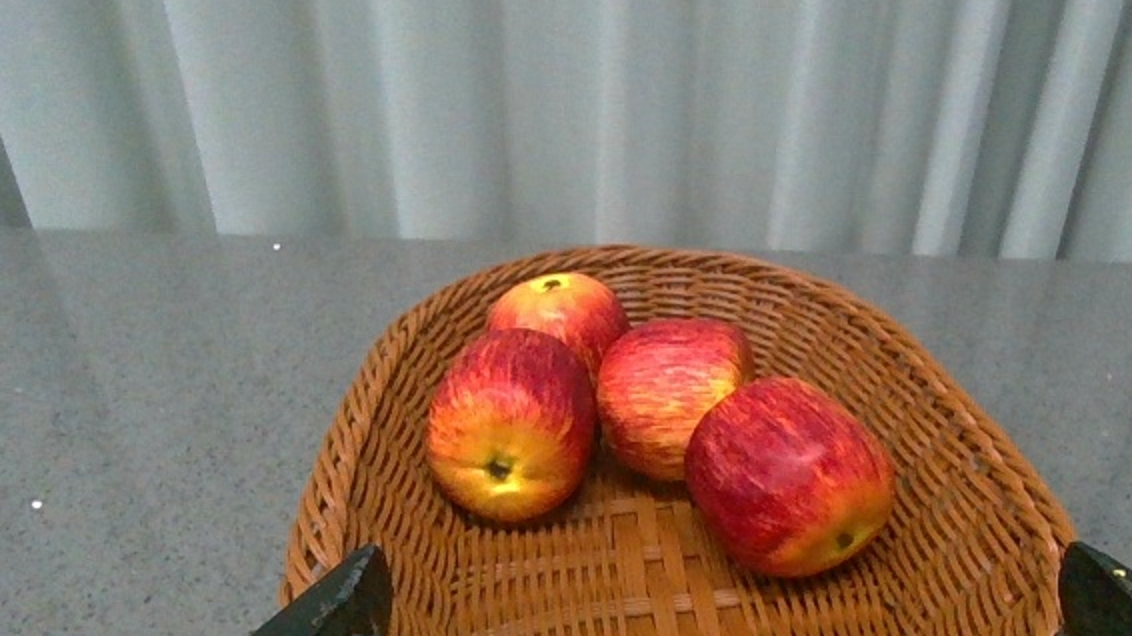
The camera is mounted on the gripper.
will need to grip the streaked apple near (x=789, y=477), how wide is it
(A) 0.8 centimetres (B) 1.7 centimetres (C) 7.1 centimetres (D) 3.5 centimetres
C
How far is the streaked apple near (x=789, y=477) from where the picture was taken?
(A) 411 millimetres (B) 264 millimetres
B
